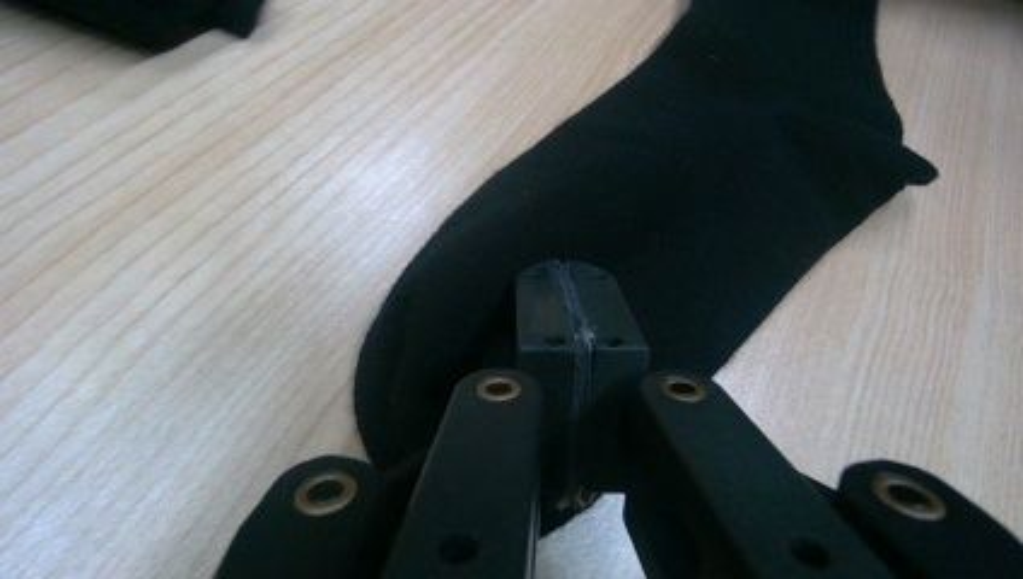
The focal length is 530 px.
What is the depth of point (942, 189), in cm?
16.9
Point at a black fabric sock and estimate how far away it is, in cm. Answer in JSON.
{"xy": [698, 186], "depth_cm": 13.5}
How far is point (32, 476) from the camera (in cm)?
8.3
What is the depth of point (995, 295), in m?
0.150
